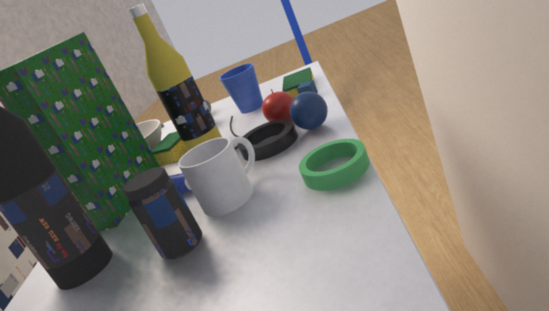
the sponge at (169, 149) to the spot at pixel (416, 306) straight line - 65.2 centimetres.
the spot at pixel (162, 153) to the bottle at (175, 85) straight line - 15.9 centimetres.
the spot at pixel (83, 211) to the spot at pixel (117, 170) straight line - 16.5 centimetres.
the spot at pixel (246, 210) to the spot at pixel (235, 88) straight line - 42.9 centimetres.
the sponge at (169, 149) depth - 94.0 centimetres.
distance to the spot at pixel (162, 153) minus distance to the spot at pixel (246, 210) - 28.9 centimetres.
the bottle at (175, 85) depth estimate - 86.6 centimetres.
